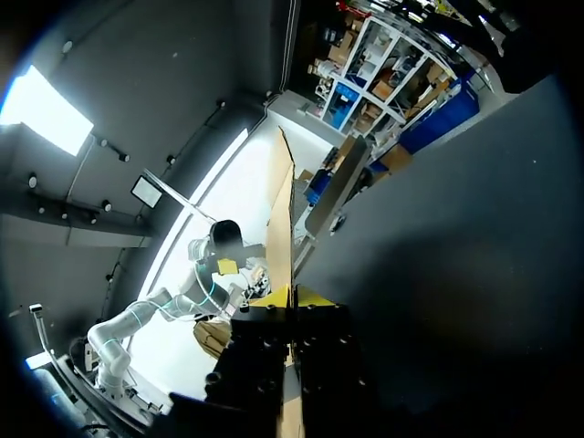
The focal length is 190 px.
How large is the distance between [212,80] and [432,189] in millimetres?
3634

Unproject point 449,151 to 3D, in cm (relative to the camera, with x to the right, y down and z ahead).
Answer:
(27.6, -12.0, 24.3)

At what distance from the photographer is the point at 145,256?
3.00m

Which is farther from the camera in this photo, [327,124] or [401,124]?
[327,124]

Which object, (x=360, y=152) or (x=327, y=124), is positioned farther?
(x=327, y=124)

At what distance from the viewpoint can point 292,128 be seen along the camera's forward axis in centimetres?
360.1

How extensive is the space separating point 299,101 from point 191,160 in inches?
98.64

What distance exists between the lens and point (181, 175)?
3.21 meters

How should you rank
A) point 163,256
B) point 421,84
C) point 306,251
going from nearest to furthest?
1. point 306,251
2. point 421,84
3. point 163,256

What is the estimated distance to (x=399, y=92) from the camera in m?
2.16

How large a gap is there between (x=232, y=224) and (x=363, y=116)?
2985 mm

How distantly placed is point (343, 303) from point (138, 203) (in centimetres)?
387.9

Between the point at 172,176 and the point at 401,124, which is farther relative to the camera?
the point at 172,176

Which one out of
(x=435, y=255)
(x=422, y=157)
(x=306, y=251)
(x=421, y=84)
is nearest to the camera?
(x=435, y=255)

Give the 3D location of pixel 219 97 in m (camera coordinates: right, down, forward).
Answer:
(-1.465, -2.391, 3.005)

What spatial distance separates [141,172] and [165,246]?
1.42 metres

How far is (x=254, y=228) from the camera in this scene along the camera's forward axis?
3.36 m

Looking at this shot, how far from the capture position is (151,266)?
2.89 m

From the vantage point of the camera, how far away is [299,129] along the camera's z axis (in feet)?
11.47

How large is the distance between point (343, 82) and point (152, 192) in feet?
8.88

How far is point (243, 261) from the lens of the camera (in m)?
0.41

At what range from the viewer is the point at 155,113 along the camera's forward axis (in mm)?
1923

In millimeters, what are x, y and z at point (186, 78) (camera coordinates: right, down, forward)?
(-1604, -2105, 1939)
